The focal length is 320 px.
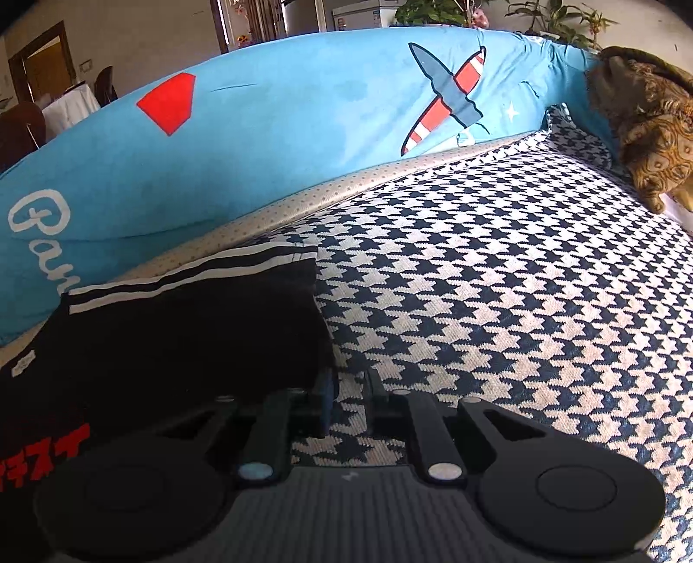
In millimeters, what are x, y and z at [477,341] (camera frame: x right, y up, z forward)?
(78, -25, 185)

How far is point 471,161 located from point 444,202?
0.341 ft

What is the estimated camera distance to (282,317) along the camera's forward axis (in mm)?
204

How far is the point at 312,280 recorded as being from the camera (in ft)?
0.73

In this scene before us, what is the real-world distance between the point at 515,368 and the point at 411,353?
65 mm

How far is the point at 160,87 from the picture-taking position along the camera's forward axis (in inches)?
8.59

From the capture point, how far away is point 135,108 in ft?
0.70

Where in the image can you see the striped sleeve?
(195, 277)

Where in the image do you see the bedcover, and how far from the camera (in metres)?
(497, 303), 0.201 metres

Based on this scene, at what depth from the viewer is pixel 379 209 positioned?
283 millimetres

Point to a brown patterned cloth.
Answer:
(645, 113)

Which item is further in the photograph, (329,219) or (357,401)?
(329,219)

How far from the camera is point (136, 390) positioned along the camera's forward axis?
6.97 inches

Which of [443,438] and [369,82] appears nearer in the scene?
[443,438]

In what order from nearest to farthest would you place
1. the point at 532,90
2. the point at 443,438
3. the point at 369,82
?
1. the point at 443,438
2. the point at 369,82
3. the point at 532,90

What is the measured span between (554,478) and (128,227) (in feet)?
1.12

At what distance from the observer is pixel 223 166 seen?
269mm

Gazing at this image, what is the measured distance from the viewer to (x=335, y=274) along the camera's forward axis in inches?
9.31

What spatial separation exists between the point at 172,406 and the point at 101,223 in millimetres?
202

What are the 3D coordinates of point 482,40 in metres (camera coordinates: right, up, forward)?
(0.178, 0.350, 0.298)
